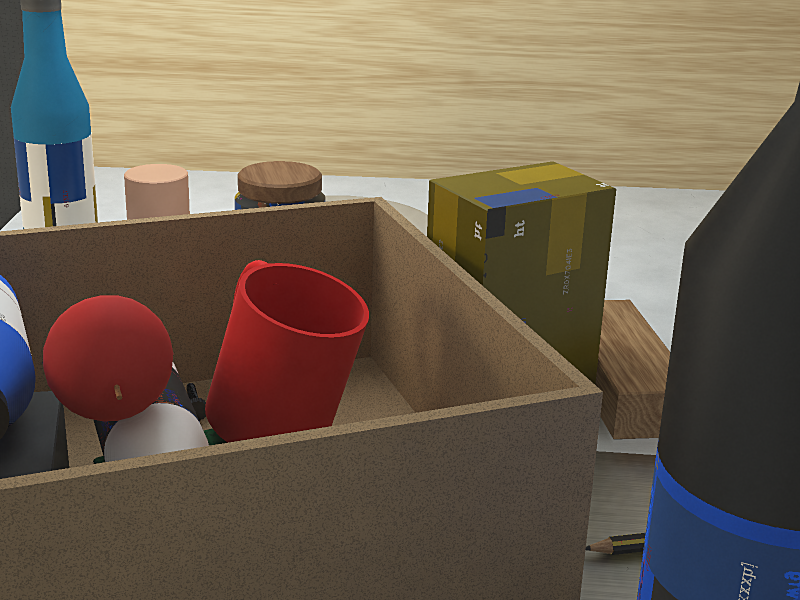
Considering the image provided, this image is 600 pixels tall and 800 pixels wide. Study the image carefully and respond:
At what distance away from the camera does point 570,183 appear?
0.726 metres

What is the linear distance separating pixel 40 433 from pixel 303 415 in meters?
0.138

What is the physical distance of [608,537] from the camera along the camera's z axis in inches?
24.82

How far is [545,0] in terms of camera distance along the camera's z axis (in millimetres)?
1167

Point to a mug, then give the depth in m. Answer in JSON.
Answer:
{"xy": [282, 359], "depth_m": 0.620}

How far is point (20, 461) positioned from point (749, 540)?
0.353 m

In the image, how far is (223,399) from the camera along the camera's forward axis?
0.648 m

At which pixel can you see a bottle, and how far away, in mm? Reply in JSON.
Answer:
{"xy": [51, 127], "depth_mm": 908}

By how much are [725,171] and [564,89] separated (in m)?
0.194

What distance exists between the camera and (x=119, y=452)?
1.904ft

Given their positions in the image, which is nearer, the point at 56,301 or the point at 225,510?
the point at 225,510

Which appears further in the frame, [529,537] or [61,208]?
[61,208]

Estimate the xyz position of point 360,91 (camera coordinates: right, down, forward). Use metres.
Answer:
(-0.041, -0.215, 1.209)

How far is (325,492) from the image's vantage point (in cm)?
50.9

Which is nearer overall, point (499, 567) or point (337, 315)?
point (499, 567)

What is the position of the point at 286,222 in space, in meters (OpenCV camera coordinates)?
(-0.075, -0.051, 0.774)

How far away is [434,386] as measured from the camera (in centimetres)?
72.5

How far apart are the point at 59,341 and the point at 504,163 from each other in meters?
0.750

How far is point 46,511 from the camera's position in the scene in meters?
0.464
